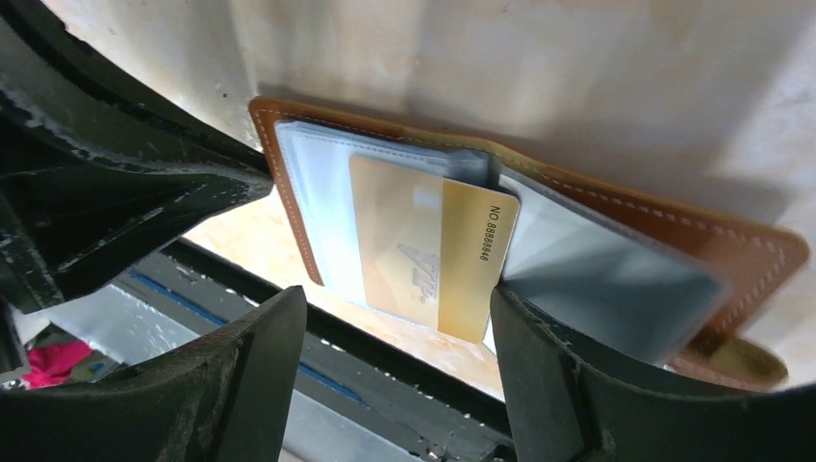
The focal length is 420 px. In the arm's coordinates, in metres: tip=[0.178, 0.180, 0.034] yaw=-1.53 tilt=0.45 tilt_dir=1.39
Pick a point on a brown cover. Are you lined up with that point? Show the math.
Brown cover: pixel (752, 252)
Where the gripper would land: (409, 270)
Error right in the picture ≈ 0.090 m
Error up in the picture ≈ 0.045 m
Picture right, in the arm's axes = (cos(yaw), sin(yaw)) = (cos(-1.53), sin(-1.53)) = (0.041, -0.999)
Picture up, in the arm's axes = (-sin(yaw), cos(yaw)) = (0.999, 0.041)
Move = error right × picture right + error up × picture up = 0.090 × (0.041, -0.999) + 0.045 × (0.999, 0.041) = (0.049, -0.088) m
Target = tip + move = (0.178, 0.180) + (0.049, -0.088) = (0.227, 0.092) m
Distance to move = √(0.049² + (-0.088)²) = 0.101 m
Lined up (within 0.02 m)? 0.101 ≥ 0.02, so no
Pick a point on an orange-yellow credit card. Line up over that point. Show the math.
Orange-yellow credit card: pixel (434, 221)
Where the gripper would land: (409, 270)
Error right in the picture ≈ 0.008 m
Error up in the picture ≈ 0.029 m
Picture right, in the arm's axes = (cos(yaw), sin(yaw)) = (cos(-1.53), sin(-1.53)) = (0.041, -0.999)
Picture up, in the arm's axes = (-sin(yaw), cos(yaw)) = (0.999, 0.041)
Move = error right × picture right + error up × picture up = 0.008 × (0.041, -0.999) + 0.029 × (0.999, 0.041) = (0.029, -0.007) m
Target = tip + move = (0.178, 0.180) + (0.029, -0.007) = (0.207, 0.173) m
Distance to move = √(0.029² + (-0.007)²) = 0.030 m
Already lined up (within 0.02 m)? 0.030 ≥ 0.02, so no
